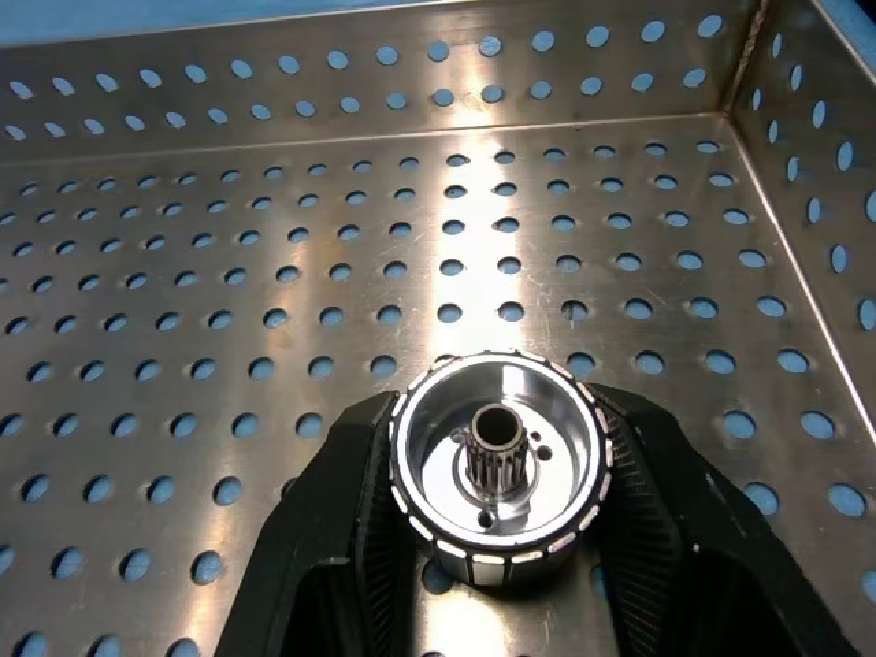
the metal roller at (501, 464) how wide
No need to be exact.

Best guess: 3cm.

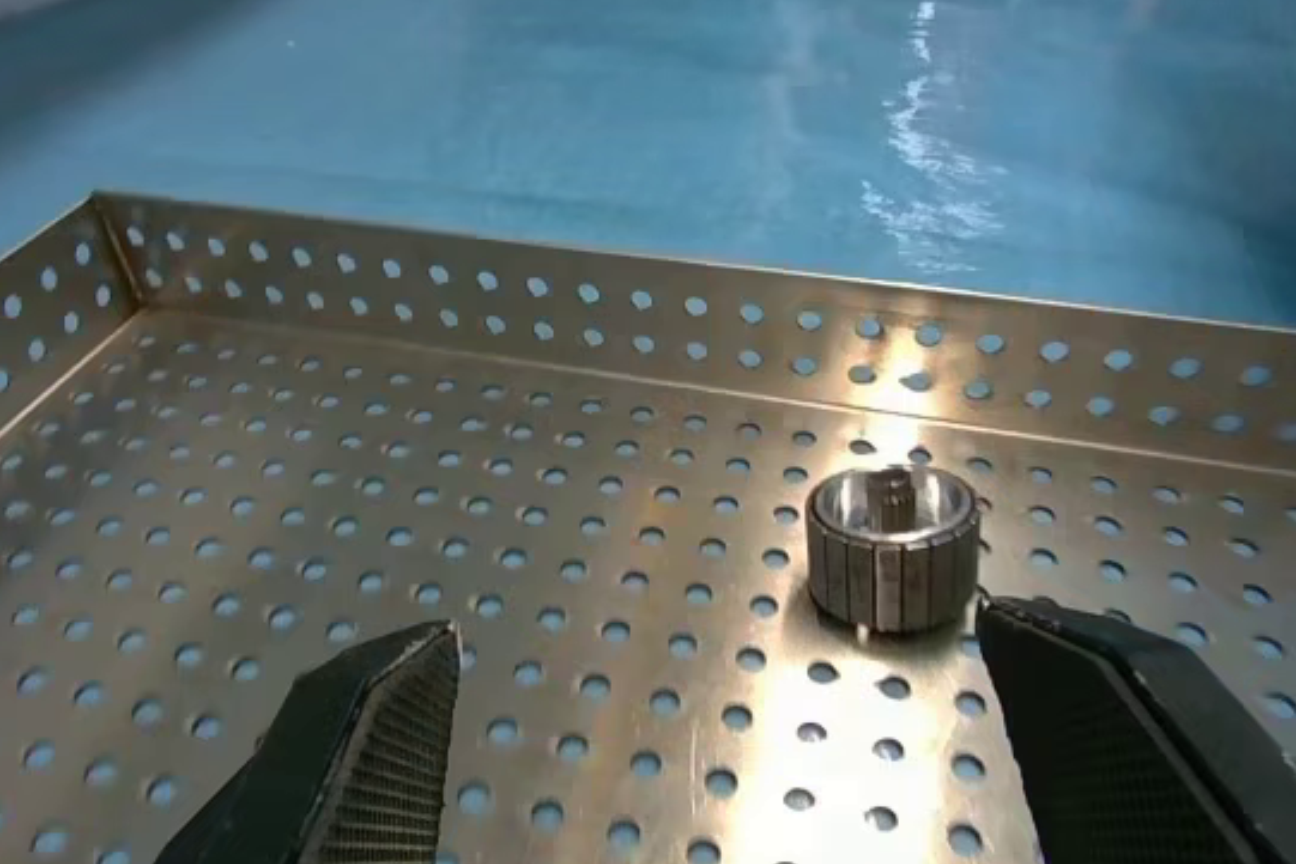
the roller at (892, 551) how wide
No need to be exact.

Best guess: 4cm.

